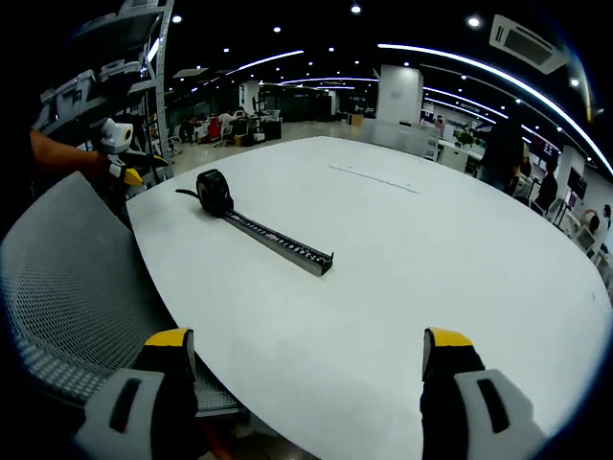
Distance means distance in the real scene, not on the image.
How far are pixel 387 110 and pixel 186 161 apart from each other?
5199 mm

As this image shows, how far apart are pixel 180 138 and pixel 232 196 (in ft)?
19.756

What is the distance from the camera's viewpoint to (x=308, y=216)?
38.0 cm

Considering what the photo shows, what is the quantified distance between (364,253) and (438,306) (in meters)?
0.135

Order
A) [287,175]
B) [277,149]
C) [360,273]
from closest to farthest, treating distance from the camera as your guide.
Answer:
[360,273] < [287,175] < [277,149]

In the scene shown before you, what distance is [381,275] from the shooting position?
0.261 metres

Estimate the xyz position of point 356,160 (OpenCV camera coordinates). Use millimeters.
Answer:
(184, -297, 734)

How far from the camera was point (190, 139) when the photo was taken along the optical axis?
468.8cm

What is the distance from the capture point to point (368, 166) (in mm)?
685

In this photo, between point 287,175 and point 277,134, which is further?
point 277,134

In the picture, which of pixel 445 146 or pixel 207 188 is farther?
pixel 445 146

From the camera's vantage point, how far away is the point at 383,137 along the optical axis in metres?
1.170

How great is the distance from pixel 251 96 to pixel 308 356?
668.9 cm

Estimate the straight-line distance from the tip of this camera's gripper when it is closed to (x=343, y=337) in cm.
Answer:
8.3

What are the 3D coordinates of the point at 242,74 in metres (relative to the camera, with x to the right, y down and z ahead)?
(-2.068, -5.035, 4.507)

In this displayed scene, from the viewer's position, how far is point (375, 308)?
219 mm

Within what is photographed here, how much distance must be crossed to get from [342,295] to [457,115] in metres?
7.094

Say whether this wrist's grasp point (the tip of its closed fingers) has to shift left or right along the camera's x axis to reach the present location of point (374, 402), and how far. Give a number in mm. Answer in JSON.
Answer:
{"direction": "right", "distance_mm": 55}

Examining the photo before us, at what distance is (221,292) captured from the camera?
0.232 meters

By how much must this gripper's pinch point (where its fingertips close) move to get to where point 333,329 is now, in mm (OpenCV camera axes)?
(22, 36, 73)

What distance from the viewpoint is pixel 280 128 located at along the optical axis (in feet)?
14.799

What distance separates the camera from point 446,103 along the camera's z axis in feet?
13.522

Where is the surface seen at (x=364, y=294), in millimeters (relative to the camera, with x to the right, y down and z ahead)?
(67, 71, 235)

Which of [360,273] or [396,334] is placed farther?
[360,273]

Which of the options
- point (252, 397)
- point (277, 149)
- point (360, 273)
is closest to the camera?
point (252, 397)

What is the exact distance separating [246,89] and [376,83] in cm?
394.7

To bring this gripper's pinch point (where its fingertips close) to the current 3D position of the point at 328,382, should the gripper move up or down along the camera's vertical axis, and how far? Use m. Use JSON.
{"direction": "down", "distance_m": 0.072}
